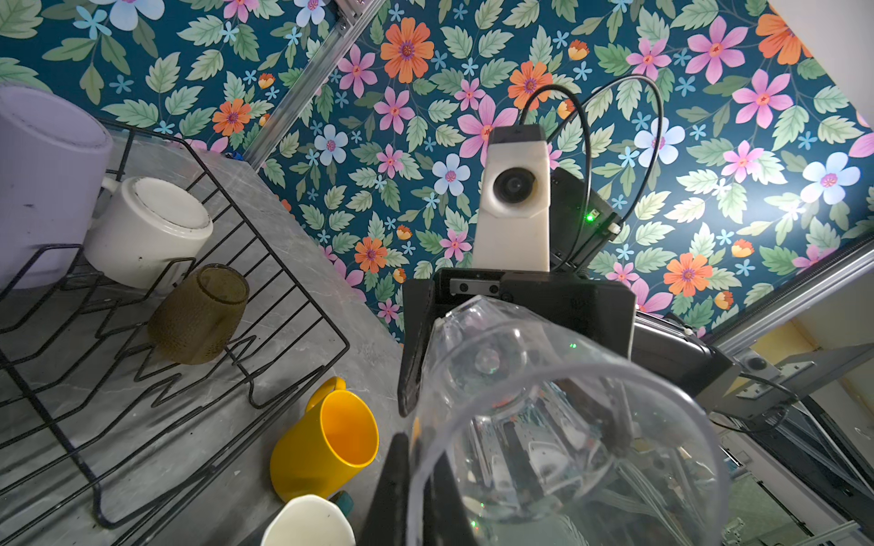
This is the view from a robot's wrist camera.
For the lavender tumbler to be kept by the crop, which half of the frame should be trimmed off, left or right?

right

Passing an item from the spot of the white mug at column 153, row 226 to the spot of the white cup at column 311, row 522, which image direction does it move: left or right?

right

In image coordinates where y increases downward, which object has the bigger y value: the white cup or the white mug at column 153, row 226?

the white cup

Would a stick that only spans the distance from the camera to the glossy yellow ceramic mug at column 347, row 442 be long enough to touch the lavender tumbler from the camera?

yes

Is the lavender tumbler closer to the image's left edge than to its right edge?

yes

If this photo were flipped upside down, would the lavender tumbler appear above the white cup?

no

